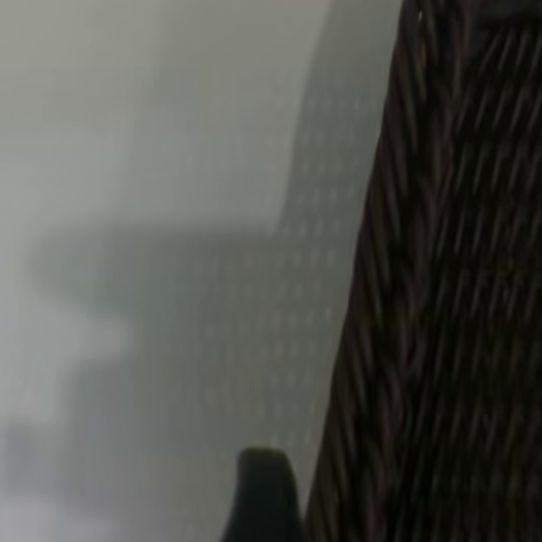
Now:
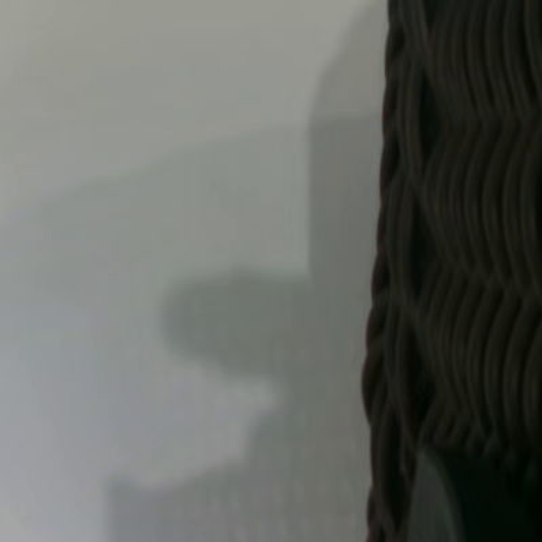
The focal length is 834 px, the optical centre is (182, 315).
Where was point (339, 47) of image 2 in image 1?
out of view
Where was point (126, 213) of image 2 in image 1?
out of view
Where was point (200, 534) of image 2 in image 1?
[138, 193]
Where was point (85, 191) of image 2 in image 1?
out of view
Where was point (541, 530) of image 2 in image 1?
on the gripper
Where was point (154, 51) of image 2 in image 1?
out of view
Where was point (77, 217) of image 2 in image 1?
out of view
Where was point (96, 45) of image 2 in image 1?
out of view
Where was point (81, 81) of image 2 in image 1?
out of view
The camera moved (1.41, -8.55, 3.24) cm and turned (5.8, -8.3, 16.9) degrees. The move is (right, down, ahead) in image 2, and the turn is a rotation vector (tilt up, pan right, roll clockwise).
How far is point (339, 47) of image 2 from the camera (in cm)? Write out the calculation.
Match in image 1: out of view, so can't triangulate
Estimated depth ≈ 27.6 cm
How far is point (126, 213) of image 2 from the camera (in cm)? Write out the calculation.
Match in image 1: out of view, so can't triangulate
Estimated depth ≈ 28.4 cm
